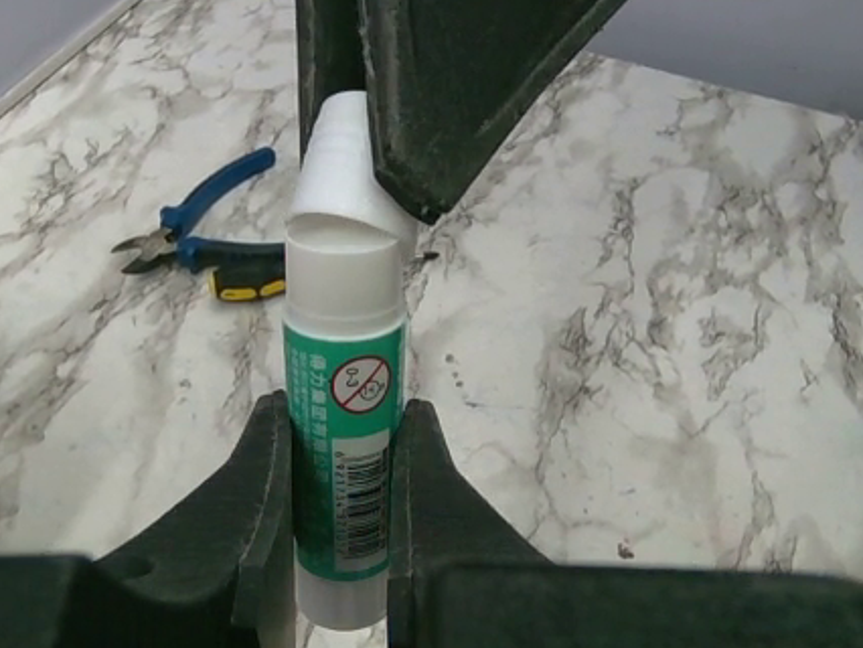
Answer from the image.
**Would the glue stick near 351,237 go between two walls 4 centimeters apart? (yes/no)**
yes

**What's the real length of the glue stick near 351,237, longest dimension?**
7.5 centimeters

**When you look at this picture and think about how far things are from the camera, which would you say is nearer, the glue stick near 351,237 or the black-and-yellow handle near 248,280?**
the glue stick

